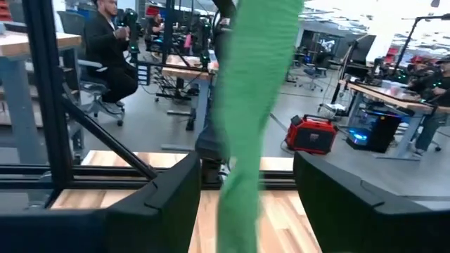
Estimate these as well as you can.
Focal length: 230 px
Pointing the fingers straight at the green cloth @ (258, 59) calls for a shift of zero centimetres right and five centimetres up.
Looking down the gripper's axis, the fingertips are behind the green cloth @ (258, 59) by one centimetre.
